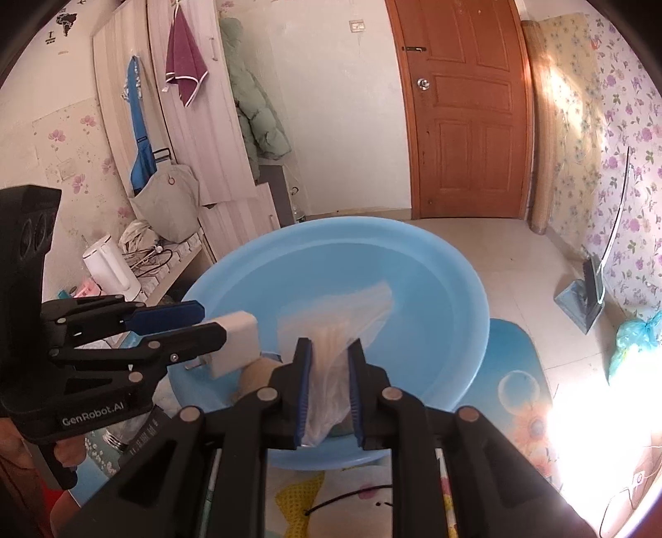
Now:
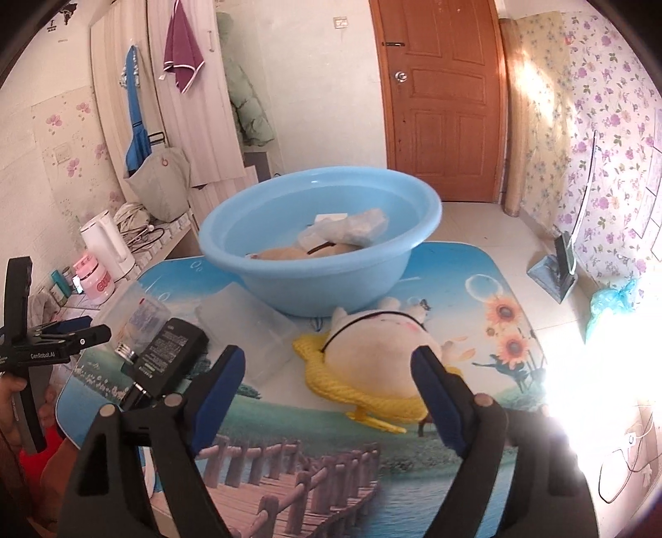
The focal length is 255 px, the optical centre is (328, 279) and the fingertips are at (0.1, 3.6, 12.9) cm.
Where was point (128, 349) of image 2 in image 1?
[115, 439]
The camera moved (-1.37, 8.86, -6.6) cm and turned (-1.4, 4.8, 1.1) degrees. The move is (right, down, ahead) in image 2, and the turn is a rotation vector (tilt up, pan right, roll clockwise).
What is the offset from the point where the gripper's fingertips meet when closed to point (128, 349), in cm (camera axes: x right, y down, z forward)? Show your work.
Match in image 1: (115, 439)
Lens distortion: too large to triangulate
Estimated depth ≈ 20.0 cm
Right of the camera ≈ -21.2 cm
Down from the camera ≈ 7.4 cm
From the fingertips = (right, down, depth) − fingertips = (-21.2, 7.4, 20.0) − (0.1, 3.6, 12.9) = (-21.3, 3.8, 7.1) cm
Is that point where the fingertips would close? no
